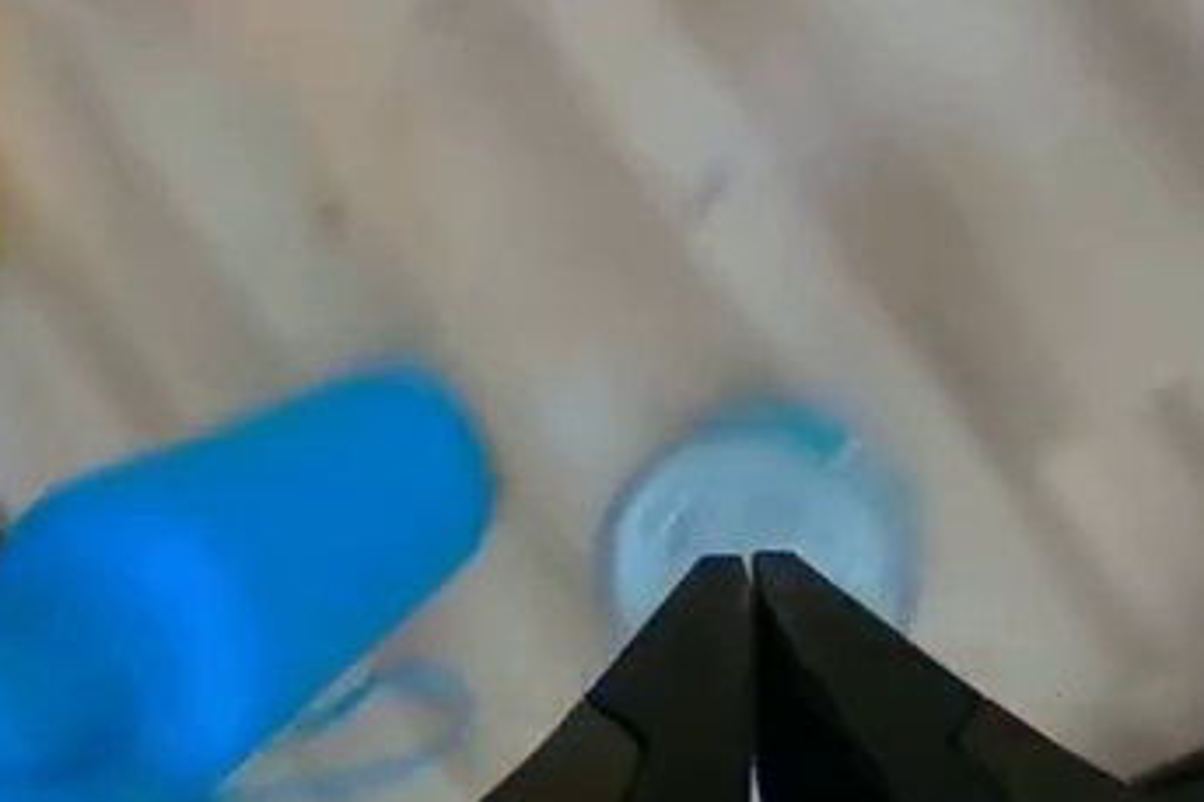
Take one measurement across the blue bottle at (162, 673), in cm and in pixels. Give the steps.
Actual size ≈ 7.0 cm
Opposite edges: (27, 513), (240, 765)
Size in pixels = √((240 - 27)² + (765 - 513)²) = 330 px
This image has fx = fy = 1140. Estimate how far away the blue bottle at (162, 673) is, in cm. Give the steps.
Distance from the camera = focal length · actual size / size in pixels = 1140 · 7.0 / 330 = 24.2 cm
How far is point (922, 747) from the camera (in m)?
0.068
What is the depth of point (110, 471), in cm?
25.1
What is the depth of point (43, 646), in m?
0.207
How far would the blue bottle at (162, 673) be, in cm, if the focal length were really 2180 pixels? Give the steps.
Distance from the camera = focal length · actual size / size in pixels = 2180 · 7.0 / 330 = 46.2 cm
